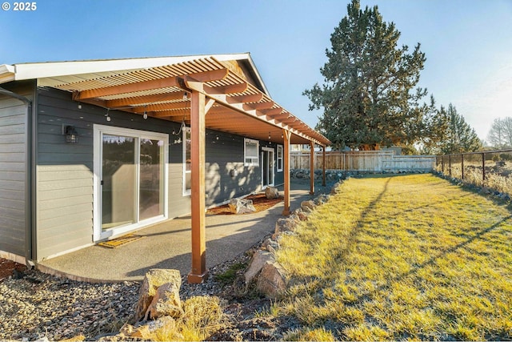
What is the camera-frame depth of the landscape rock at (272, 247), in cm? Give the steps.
Edge pixels: (263, 242), (277, 249)
Physical span parallel to the image plane ~ 23.4 cm
Span in pixels = sqrt((277 - 263)**2 + (249 - 242)**2) = 16 px
Focal length ~ 250 px
Depth = focal length * physical span / span in pixels = 250 * 23.4 / 16 = 365.6 cm
